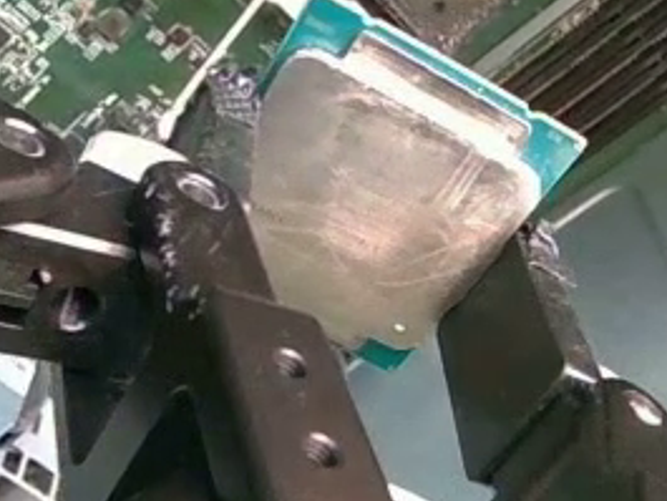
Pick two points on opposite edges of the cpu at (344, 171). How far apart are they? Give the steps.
Physical size ≈ 4.1 cm
Opposite edges: (258, 120), (492, 259)
Size in the image = √((492 − 258)² + (259 − 120)²) = 272 px
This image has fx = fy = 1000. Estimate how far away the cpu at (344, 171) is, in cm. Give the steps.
Distance = focal length × physical size ÷ size in the image = 1000 × 4.1 ÷ 272 = 15.1 cm
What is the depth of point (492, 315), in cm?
14.5
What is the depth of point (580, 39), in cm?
29.0
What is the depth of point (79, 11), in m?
0.291
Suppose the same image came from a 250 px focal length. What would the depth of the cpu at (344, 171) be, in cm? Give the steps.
Distance = focal length × physical size ÷ size in the image = 250 × 4.1 ÷ 272 = 3.8 cm
